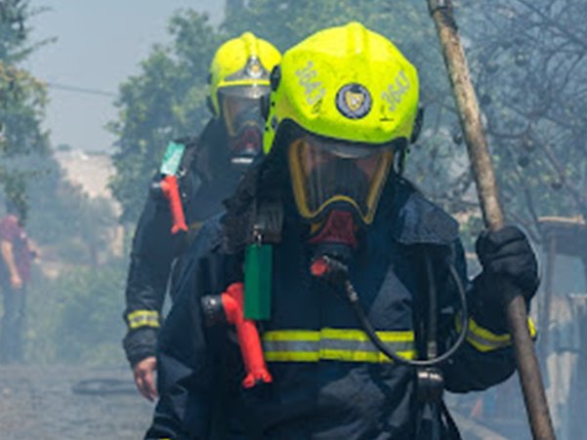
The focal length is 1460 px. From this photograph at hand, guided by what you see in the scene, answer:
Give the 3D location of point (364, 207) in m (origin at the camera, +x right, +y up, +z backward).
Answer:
(0.19, 0.03, -3.95)

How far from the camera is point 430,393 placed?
3909 millimetres

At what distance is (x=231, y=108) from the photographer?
24.3 ft

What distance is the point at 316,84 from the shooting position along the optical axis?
3986mm

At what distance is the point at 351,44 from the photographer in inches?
160

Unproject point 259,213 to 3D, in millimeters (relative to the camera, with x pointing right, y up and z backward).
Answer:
(-93, 19, -3993)

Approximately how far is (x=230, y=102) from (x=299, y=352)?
365 centimetres

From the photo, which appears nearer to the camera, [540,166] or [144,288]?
[144,288]

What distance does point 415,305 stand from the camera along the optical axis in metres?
4.02

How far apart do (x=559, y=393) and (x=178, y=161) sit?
7.51 meters

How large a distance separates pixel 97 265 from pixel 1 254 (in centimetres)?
1829

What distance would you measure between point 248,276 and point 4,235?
18176 millimetres

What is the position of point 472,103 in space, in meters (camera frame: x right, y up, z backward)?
(0.48, 0.31, -3.91)

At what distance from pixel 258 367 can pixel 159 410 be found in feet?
1.12

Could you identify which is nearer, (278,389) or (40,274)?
(278,389)

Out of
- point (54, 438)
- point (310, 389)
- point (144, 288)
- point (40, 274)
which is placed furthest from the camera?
point (40, 274)

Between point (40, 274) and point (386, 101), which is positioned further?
point (40, 274)

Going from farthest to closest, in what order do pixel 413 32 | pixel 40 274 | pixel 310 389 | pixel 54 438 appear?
pixel 40 274 > pixel 413 32 > pixel 54 438 > pixel 310 389

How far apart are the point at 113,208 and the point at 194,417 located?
4070 centimetres

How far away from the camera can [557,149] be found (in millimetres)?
15812

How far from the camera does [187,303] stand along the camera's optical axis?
13.2ft

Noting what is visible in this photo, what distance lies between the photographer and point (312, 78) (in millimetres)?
4004

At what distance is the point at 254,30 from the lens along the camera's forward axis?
2419 centimetres
